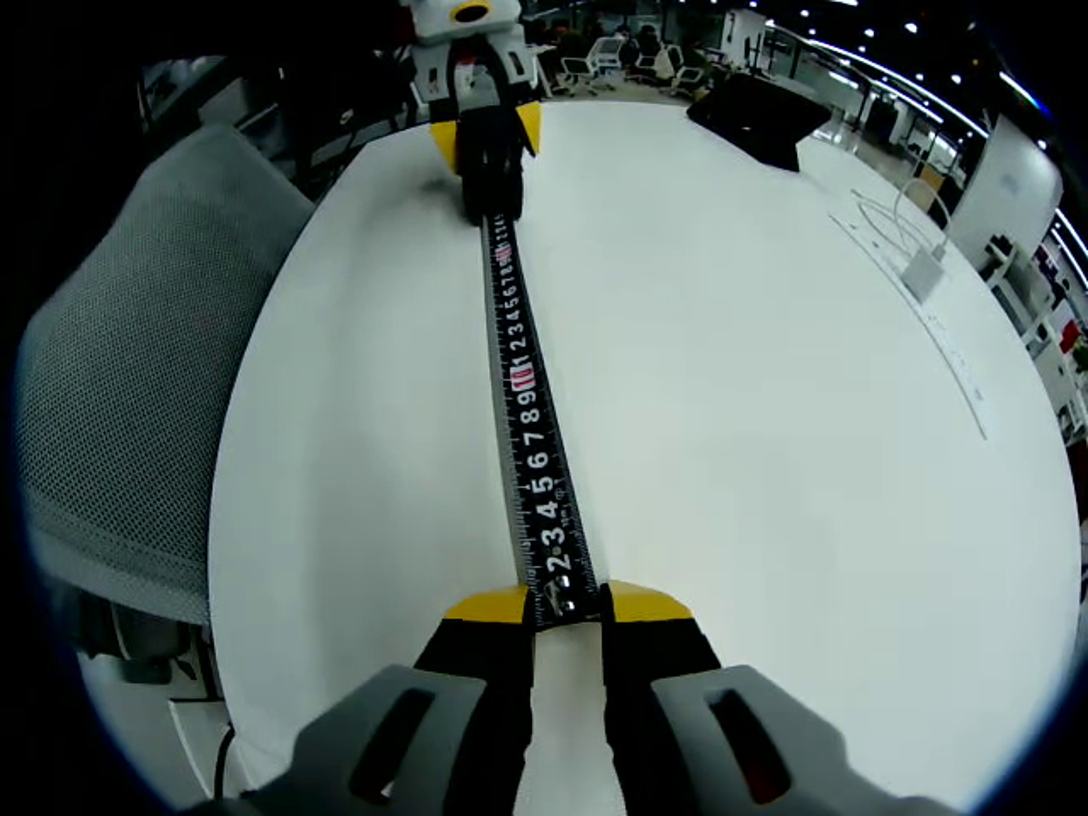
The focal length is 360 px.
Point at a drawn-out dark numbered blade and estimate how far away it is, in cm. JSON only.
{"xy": [546, 522], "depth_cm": 12.9}
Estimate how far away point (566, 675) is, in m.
0.108
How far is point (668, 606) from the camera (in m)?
0.084
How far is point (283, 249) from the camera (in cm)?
27.2
